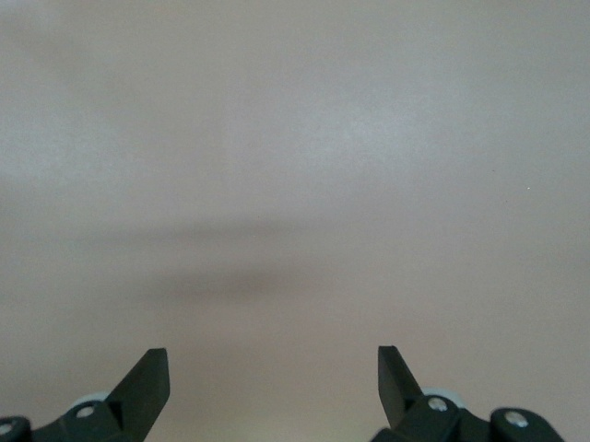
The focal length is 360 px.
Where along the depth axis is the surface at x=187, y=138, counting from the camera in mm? 589 mm
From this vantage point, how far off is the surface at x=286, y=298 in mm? 618 mm
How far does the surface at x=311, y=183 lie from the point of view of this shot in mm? 592 mm
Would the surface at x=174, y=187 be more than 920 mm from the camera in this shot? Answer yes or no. no
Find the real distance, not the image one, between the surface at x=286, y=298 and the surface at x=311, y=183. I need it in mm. 202 mm
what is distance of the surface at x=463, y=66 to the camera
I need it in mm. 561 mm
